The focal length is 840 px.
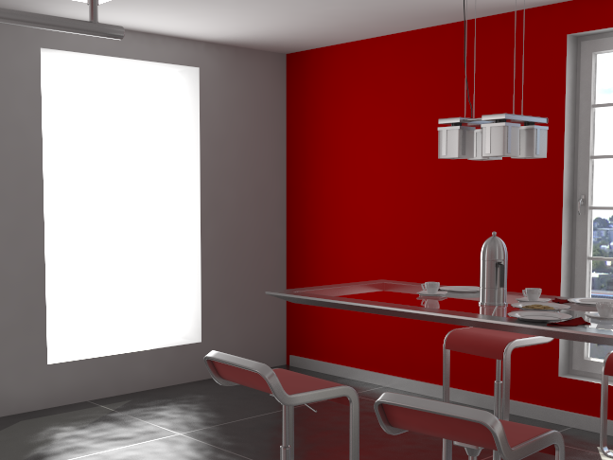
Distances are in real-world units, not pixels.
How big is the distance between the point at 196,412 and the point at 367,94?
2.67 metres

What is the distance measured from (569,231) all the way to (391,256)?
54.3 inches

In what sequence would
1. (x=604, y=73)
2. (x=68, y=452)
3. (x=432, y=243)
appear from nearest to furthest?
(x=68, y=452), (x=604, y=73), (x=432, y=243)

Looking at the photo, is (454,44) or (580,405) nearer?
(580,405)

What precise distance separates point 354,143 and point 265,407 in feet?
7.03

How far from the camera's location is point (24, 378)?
5.44 m

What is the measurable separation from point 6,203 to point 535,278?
3425 mm

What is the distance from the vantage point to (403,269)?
617 centimetres

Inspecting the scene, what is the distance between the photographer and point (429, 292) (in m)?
3.63

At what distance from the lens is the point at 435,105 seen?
19.5 ft

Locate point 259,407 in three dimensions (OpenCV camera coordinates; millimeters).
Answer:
(-317, 1202, 5638)

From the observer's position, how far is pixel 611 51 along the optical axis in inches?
203

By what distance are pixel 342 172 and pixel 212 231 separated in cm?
111

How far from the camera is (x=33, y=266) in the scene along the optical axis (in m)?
5.47

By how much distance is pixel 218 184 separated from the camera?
6.54 m

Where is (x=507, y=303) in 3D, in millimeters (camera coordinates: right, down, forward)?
(789, 289, 3334)

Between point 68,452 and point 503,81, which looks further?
point 503,81

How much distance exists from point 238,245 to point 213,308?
548mm

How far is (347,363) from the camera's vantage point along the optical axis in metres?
6.59

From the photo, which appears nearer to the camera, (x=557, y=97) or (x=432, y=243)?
(x=557, y=97)

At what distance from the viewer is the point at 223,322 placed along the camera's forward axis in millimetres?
6611

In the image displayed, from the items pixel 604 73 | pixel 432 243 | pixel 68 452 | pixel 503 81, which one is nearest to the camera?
pixel 68 452

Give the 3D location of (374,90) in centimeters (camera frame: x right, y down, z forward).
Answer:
(50, -104, 633)
